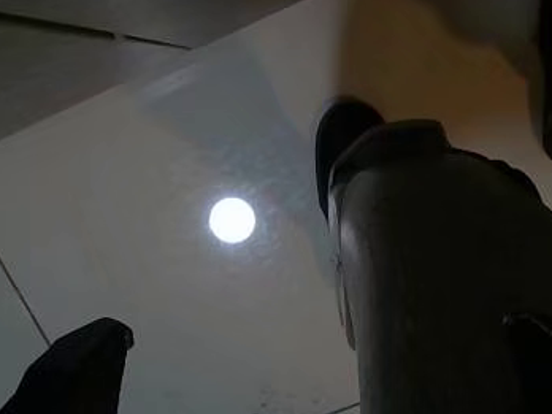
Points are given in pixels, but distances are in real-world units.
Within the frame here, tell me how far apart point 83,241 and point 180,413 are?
0.651 ft

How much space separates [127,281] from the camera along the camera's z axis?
61.1 centimetres

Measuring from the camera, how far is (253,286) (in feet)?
2.009

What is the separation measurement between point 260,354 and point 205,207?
15.7cm

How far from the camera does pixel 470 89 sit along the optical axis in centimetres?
57.1

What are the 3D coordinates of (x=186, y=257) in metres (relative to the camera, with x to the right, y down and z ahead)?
(-0.085, 0.049, 0.606)

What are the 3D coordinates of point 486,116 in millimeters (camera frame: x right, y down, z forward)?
(185, -79, 577)

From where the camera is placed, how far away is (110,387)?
10.0 centimetres

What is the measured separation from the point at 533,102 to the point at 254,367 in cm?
35.7

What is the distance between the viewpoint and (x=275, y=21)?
555 mm

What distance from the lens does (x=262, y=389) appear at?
2.081 feet

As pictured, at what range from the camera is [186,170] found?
1.928 ft

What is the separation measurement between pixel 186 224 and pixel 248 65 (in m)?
0.153

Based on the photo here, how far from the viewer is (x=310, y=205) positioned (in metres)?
0.593

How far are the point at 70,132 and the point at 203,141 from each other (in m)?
0.119

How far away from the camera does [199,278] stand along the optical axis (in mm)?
610

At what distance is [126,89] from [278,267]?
0.691ft

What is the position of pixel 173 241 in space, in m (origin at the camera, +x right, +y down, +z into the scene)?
(-0.096, 0.034, 0.602)
